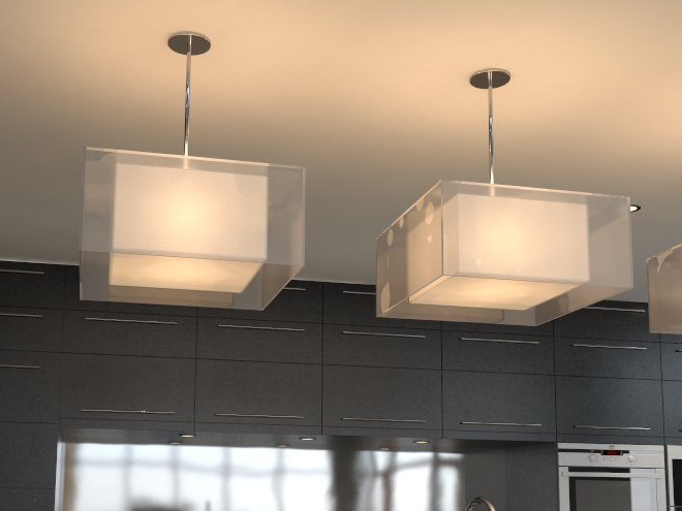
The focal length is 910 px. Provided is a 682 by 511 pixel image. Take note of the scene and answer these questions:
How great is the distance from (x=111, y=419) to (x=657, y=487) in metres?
3.26

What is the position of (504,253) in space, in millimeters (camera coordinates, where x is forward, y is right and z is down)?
(2418, 423, -2)

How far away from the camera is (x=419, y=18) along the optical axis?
2531mm

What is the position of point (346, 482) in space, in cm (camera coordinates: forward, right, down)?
(568, 4, 144)

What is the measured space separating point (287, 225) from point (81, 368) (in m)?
2.85

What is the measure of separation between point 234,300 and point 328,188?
45.2 inches

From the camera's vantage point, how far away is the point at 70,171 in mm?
3577

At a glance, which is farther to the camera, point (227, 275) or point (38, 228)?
point (38, 228)

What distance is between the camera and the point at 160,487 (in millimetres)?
5354

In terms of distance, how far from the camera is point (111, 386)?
4769 mm

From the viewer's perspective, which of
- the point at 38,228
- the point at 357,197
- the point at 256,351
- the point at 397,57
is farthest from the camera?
the point at 256,351

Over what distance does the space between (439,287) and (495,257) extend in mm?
250

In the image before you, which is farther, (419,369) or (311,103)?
(419,369)

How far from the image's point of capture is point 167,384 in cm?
485

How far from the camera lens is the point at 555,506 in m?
5.32

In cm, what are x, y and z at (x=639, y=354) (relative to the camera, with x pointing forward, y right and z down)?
(568, 182, 61)

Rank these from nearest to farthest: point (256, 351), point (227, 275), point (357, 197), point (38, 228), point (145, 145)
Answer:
point (227, 275)
point (145, 145)
point (357, 197)
point (38, 228)
point (256, 351)

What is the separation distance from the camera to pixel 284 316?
5.13m

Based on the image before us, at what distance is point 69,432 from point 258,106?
271cm

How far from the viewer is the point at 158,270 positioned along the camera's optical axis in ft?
7.95

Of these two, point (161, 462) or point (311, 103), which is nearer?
point (311, 103)

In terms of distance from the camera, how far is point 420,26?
8.44ft

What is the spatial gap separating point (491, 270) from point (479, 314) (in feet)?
1.89
